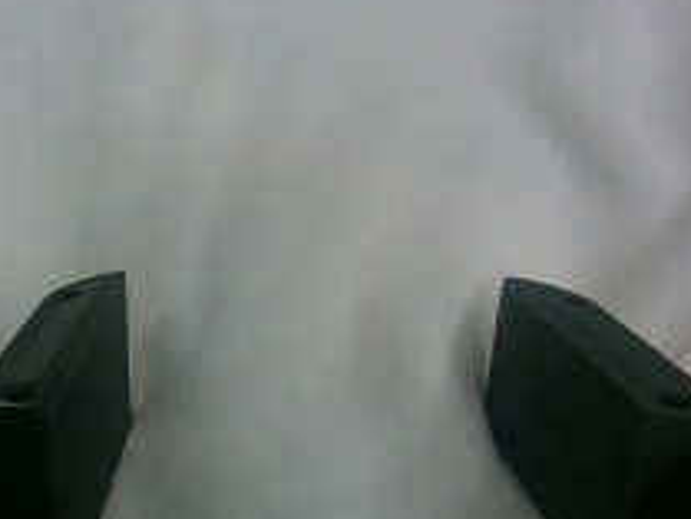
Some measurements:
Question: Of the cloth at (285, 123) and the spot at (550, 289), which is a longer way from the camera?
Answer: The cloth at (285, 123), by depth.

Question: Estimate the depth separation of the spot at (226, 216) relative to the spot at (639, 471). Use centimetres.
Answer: 3.5 cm more distance.

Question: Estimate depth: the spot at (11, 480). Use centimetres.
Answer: Estimated at 6.3 cm.

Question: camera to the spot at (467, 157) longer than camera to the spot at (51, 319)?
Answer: Yes.

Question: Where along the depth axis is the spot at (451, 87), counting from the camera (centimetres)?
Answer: 13.0 cm, roughly.

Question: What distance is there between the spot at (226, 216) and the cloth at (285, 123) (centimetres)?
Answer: Approximately 2.2 cm.

